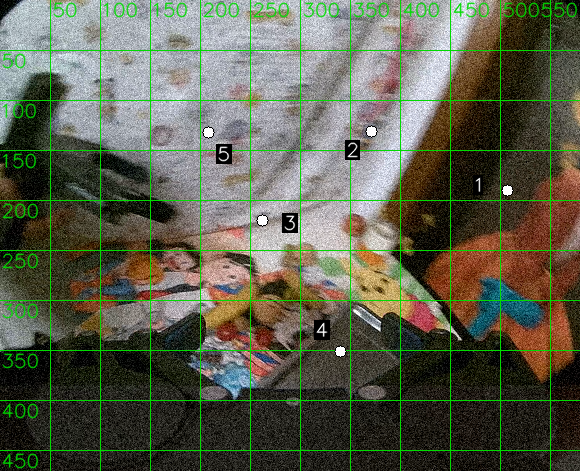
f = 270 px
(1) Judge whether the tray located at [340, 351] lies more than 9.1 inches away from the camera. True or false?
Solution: True.
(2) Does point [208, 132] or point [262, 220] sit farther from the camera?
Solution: Point [262, 220].
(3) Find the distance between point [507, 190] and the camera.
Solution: 22.9 inches.
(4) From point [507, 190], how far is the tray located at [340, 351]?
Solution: 25.5 inches.
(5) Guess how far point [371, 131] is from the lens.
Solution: 23.1 inches.
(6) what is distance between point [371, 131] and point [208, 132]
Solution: 15.6 inches.
